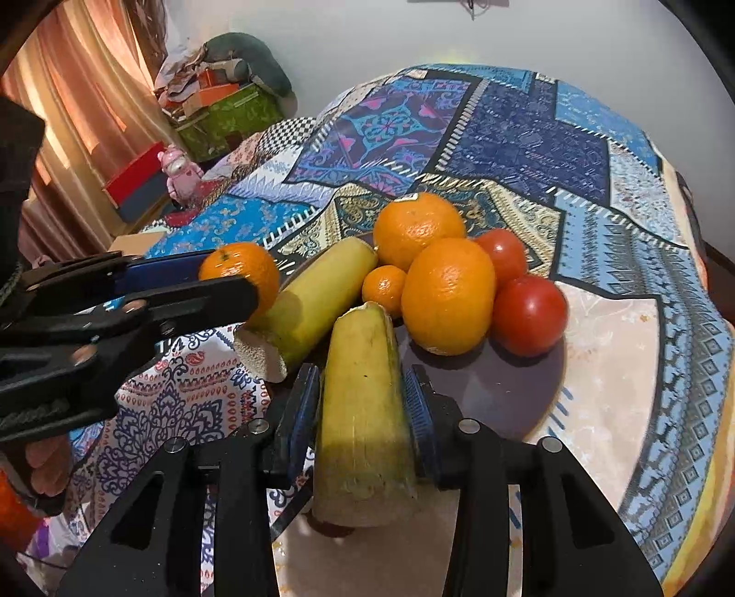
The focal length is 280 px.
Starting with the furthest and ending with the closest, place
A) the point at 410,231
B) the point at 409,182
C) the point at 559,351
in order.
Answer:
the point at 409,182, the point at 410,231, the point at 559,351

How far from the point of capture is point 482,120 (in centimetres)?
29.4

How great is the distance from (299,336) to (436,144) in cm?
29.5

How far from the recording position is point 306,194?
330 millimetres

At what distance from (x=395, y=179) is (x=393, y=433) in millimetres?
277

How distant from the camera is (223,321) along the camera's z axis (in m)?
0.10

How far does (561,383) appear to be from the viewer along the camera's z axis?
0.12 m

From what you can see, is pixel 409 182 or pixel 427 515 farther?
pixel 409 182

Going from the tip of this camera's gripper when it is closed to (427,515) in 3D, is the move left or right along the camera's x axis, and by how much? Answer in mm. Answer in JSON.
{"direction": "right", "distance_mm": 33}

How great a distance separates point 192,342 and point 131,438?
9.8 centimetres

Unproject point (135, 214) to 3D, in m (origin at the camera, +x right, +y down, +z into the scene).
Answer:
(-0.769, -0.309, 0.716)

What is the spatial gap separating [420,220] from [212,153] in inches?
60.31

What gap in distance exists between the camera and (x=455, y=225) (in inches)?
6.95

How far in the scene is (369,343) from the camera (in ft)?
0.44

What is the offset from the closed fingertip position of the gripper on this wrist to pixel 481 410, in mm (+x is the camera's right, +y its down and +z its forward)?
(64, 20, 6)

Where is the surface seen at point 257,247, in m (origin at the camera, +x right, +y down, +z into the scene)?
(-0.045, -0.025, 0.117)

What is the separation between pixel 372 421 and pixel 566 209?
0.897 feet

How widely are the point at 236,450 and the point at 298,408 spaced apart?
0.090ft

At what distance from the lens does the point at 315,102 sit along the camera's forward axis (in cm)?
123.7

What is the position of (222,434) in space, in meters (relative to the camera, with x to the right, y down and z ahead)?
(-0.085, 0.081, 0.148)

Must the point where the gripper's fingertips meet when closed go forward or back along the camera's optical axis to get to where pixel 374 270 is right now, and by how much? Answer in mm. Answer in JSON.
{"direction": "forward", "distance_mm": 52}

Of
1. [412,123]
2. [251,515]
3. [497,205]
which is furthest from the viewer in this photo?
[412,123]

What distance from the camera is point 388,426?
9.6cm

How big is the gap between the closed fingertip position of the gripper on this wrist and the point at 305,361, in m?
0.05

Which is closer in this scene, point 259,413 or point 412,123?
point 259,413

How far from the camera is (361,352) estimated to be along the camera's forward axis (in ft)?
0.43
